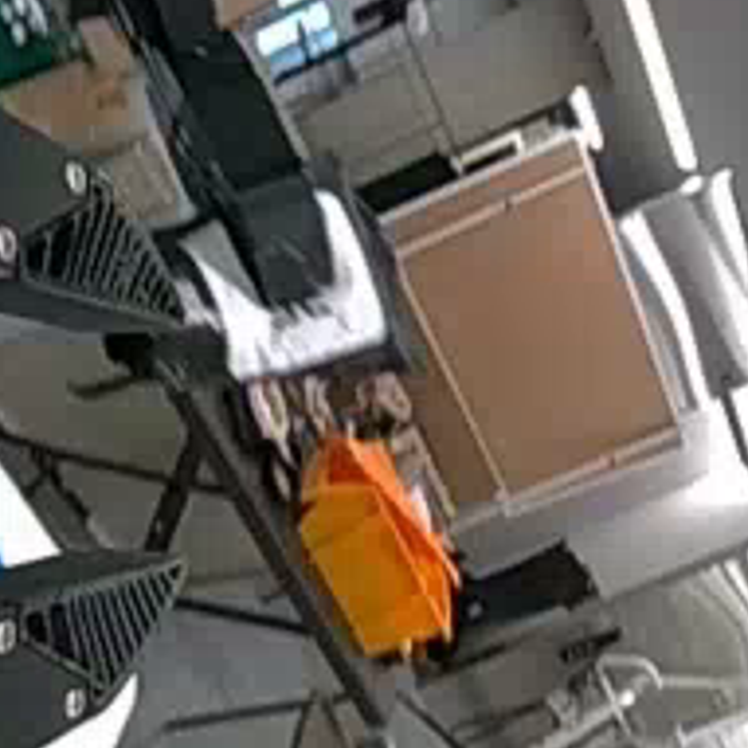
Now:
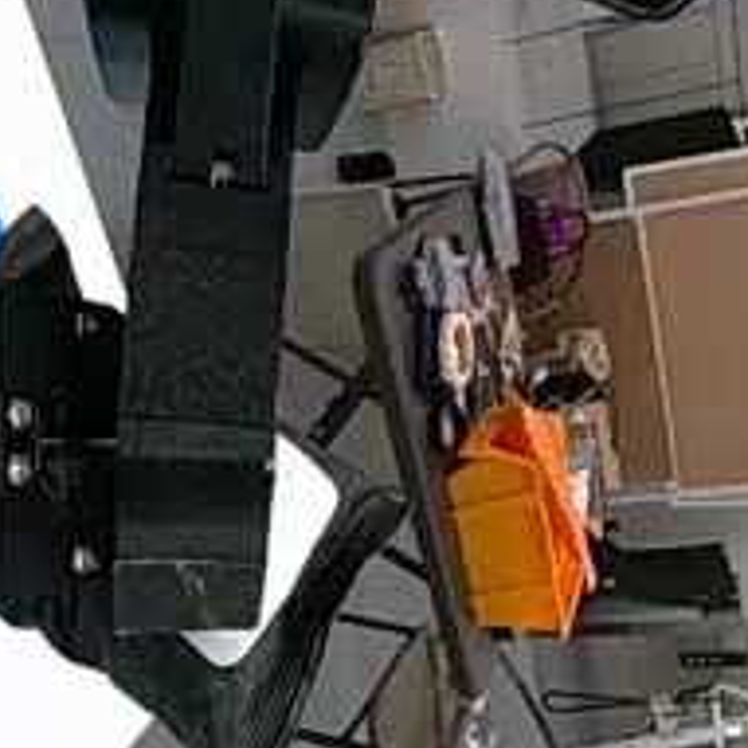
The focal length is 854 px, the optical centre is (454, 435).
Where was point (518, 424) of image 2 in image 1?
[346, 455]
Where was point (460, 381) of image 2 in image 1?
[280, 434]
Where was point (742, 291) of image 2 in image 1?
[505, 303]
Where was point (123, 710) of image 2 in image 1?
out of view
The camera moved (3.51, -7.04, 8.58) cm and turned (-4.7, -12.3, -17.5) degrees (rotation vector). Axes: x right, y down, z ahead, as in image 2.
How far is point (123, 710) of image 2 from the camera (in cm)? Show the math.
Same point in image 1: out of view, so can't triangulate
Depth by eye ≈ 59.1 cm
